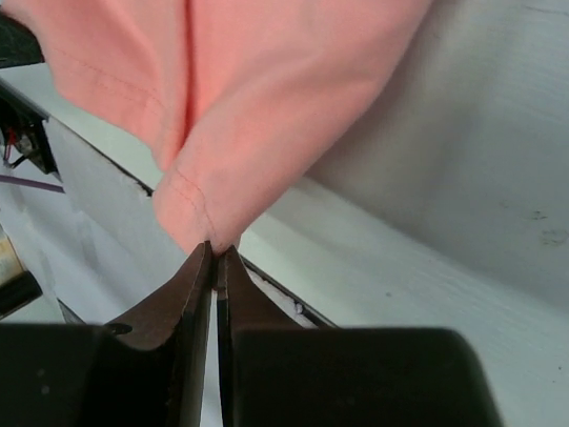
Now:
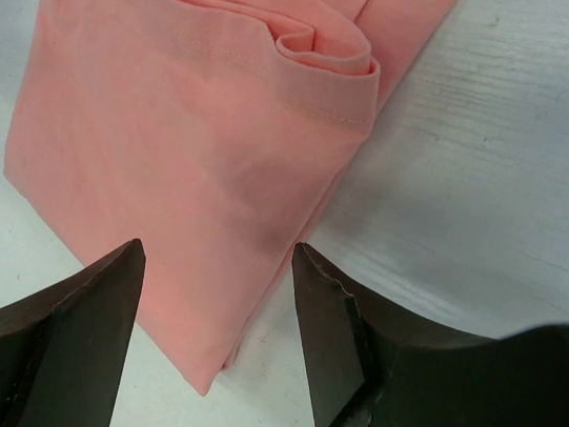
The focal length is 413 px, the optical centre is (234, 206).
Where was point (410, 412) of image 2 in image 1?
on the gripper
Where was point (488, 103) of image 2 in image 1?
out of view
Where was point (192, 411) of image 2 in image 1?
out of view
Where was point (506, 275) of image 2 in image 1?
out of view
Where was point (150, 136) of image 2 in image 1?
out of view
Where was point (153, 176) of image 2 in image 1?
out of view
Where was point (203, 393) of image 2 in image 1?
out of view
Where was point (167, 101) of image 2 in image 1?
out of view
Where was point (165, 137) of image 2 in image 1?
out of view
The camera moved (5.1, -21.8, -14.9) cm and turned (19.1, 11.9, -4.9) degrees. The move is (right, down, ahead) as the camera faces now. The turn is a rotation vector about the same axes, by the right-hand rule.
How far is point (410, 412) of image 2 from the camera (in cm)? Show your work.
Match in image 1: it moves with the camera, so can't triangulate
Depth ~ 5.7 cm
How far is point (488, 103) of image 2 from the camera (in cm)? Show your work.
Match in image 1: out of view, so can't triangulate
Depth ~ 14.7 cm
